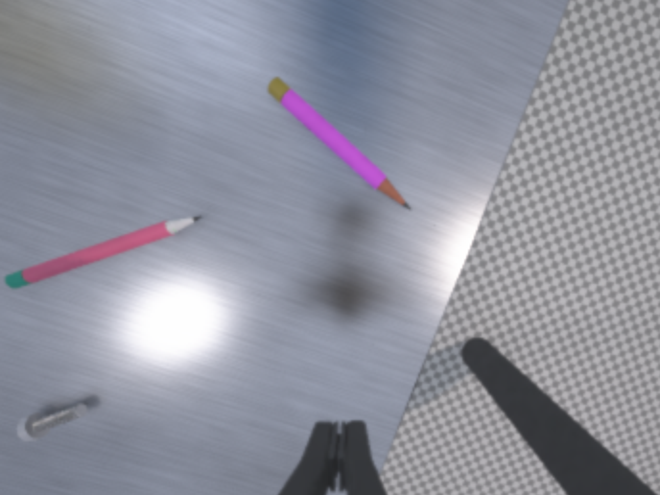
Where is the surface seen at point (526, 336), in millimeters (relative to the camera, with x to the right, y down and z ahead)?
(554, 252, 923)

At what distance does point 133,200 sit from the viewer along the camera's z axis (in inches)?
8.61

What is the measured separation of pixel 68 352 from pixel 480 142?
0.272 meters

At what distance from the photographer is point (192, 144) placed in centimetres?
21.4

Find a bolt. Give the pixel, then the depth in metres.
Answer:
(45, 421), 0.221 metres

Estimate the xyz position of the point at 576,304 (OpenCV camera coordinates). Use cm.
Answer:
(68.7, 15.8, 90.6)

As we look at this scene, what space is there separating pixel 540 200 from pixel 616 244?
25.1cm

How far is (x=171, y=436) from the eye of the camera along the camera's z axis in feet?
0.749

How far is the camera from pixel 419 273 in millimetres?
210

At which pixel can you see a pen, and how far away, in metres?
(96,252), 0.213 metres

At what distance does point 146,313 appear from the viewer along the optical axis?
22.3cm

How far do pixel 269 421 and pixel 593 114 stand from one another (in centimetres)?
106.2

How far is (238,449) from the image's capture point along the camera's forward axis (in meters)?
0.226

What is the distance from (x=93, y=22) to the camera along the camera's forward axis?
213 millimetres

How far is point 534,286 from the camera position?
91.2cm
